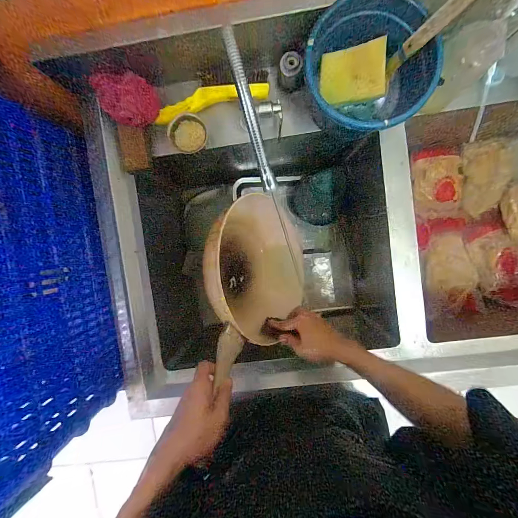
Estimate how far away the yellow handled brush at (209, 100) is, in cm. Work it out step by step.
Edges: (157, 116), (270, 85)
Physical size across the line of sight ≈ 22.5 cm
Apparent size = sqrt((270 - 157)^2 + (116 - 85)^2) = 117 px
Focal length ≈ 270 px
Distance = focal length * physical size / apparent size = 270 * 22.5 / 117 = 51.9 cm
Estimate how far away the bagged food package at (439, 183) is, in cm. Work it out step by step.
Edges: (436, 147), (436, 217)
Physical size across the line of sight ≈ 19.2 cm
Apparent size = 217 - 147 = 70 px
Distance = focal length * physical size / apparent size = 270 * 19.2 / 70 = 74.1 cm
